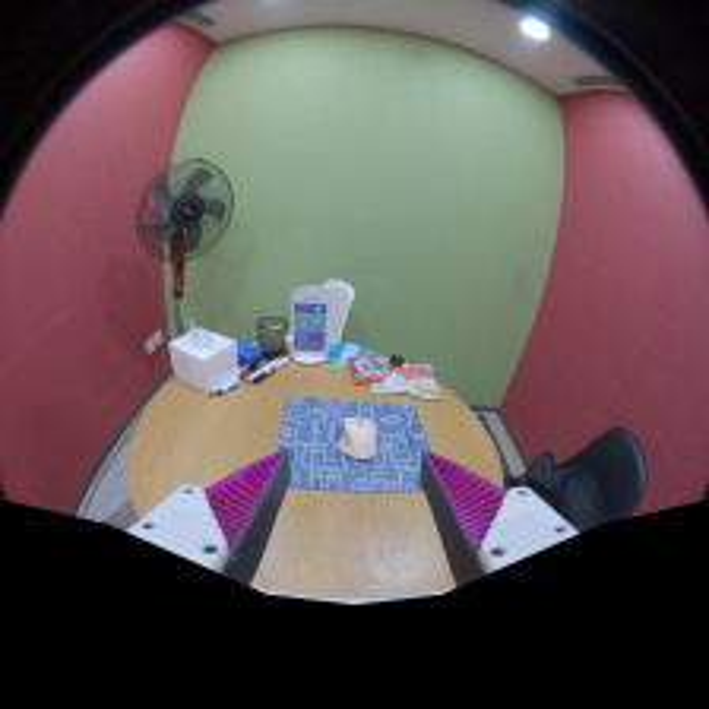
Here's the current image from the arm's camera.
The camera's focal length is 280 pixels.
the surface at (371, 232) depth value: 1.346 m.
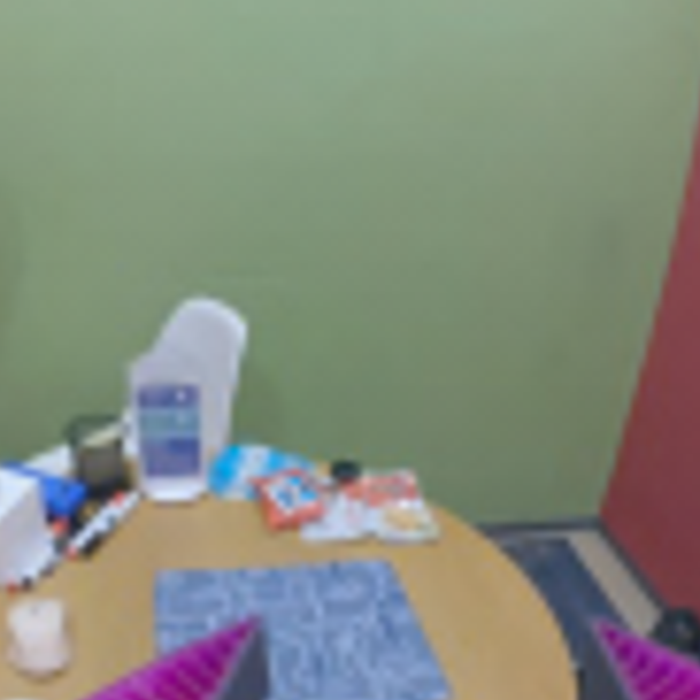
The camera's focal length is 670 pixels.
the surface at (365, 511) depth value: 0.944 m.
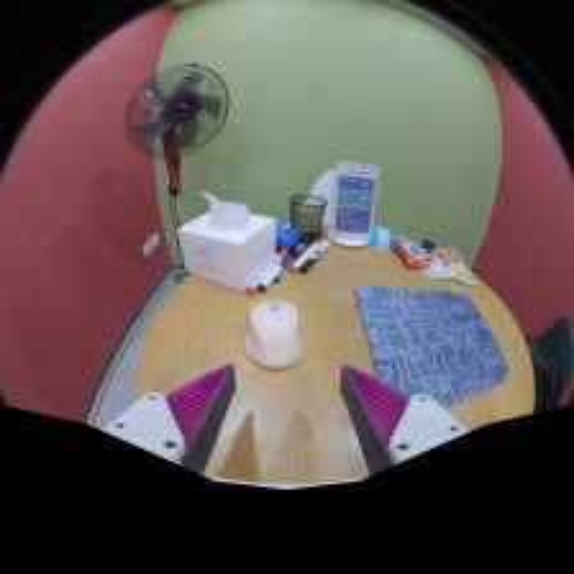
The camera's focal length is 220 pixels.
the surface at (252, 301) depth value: 0.361 m.
